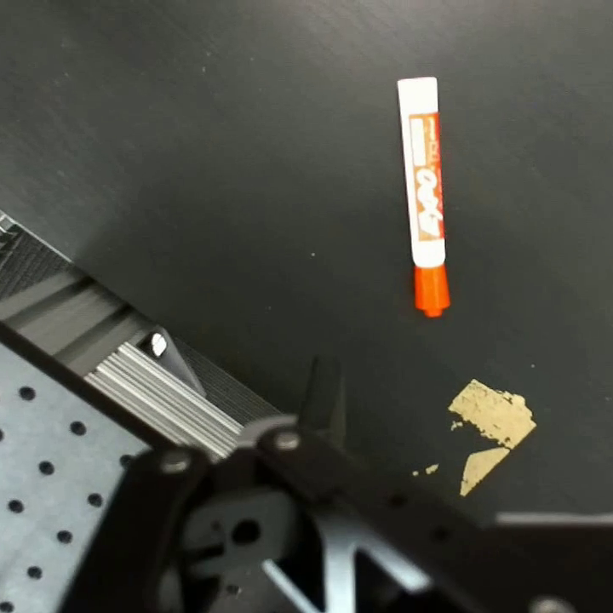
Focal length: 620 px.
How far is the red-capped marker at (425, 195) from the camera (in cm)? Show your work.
True size ≈ 12.7 cm
Edge pixels: (416, 77), (436, 317)
Size in the image = √((436 − 416)² + (317 − 77)²) = 241 px
Depth = focal length × true size / size in the image = 620 × 12.7 / 241 = 32.7 cm
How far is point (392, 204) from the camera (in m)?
0.335
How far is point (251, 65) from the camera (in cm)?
30.9
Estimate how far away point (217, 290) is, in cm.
34.5
